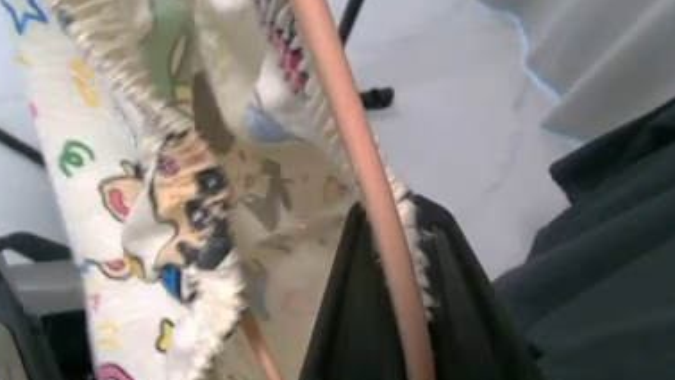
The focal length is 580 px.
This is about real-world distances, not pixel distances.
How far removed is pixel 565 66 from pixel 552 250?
853 millimetres

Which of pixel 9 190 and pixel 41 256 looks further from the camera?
pixel 9 190

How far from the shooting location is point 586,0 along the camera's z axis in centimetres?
134.7

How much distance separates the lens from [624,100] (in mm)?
1313

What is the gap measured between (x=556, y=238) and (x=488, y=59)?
0.825m

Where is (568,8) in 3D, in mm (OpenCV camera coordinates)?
(553, -434, 1396)

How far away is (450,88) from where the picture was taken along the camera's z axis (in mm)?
1454

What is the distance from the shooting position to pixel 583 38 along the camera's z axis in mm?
1398

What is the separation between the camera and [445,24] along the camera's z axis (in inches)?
60.71

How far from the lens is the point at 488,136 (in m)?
1.420

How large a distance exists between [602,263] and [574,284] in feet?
0.152

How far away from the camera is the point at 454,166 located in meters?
1.356

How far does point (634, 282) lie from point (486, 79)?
3.375ft

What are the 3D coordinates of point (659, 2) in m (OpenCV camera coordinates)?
(0.661, -0.384, 1.190)

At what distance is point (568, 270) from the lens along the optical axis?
27.11 inches

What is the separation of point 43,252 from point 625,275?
0.762 meters

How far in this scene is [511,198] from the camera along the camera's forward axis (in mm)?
1358

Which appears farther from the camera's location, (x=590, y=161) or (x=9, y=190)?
(x=9, y=190)

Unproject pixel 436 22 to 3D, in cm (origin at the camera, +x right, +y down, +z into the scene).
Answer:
(26.0, -43.8, 153.8)

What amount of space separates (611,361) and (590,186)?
0.435m
